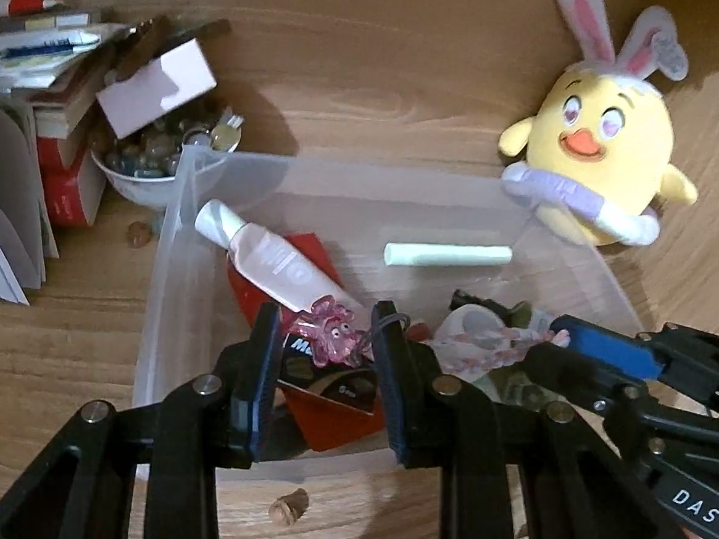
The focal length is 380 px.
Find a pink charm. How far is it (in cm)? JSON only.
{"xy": [327, 324], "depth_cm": 16.9}
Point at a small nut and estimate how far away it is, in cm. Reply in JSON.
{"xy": [289, 508], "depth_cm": 13.3}
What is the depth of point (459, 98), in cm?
34.7
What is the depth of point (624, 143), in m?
0.247
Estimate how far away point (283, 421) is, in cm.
14.3
